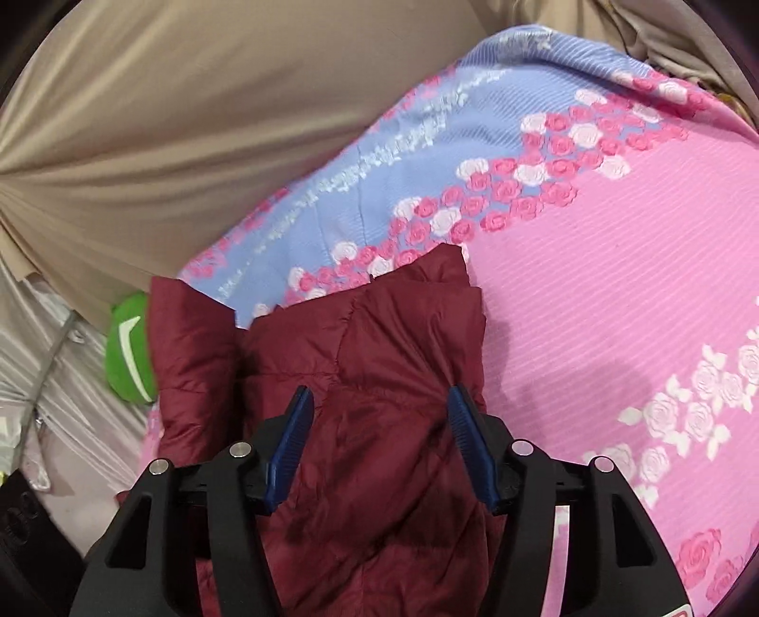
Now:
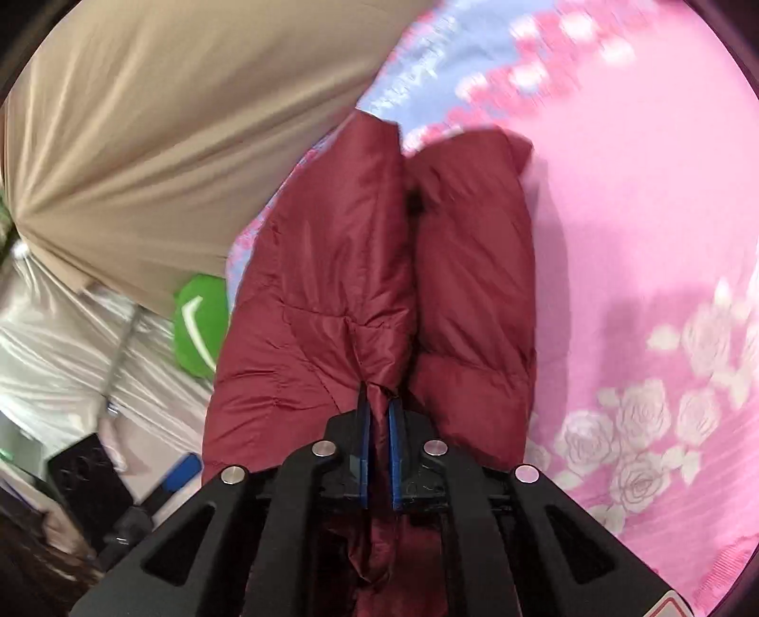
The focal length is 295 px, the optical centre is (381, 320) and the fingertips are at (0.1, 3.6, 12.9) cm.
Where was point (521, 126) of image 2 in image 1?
[520, 225]
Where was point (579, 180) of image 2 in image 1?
[569, 284]
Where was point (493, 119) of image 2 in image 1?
[492, 209]
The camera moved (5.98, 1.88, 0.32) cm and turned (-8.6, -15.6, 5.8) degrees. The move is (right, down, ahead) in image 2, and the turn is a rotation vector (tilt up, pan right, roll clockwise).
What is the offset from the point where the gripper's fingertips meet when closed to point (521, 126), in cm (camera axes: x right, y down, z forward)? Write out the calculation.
Match in image 1: (520, 225)
Lens distortion: too large to triangulate
Estimated depth ≈ 17.0 cm
Right of the camera ≈ 10.7 cm
Down from the camera ≈ -14.8 cm
From the fingertips = (right, down, depth) - fingertips = (10.7, -14.8, 17.0) - (0.1, 3.6, 12.9) = (10.6, -18.4, 4.1) cm
Between the fingers? no
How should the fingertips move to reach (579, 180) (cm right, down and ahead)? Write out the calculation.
Match in image 1: (569, 284)
Lens distortion: large, but it has little effect on this depth
Corrected for the turn = (569, 284) rotated by (8.6, 15.6, -5.8) degrees = (713, 191)
Disparity in x = 713 - 579 = 134 px
Pixels from centre = 713 - 381 = 332 px
Depth = (focal length × move right - pixels from centre × move ahead) / disparity = (295 × 5.98 - 332 × 0.32) / 134 = (1764.1 - 106.24) / 134 = 1657.86 / 134 = 12.4 cm
Right of the camera ≈ 11.2 cm
Down from the camera ≈ -7.9 cm
From the fingertips = (right, down, depth) - fingertips = (11.2, -7.9, 12.4) - (0.1, 3.6, 12.9) = (11.1, -11.5, -0.5) cm
Between the fingers? no
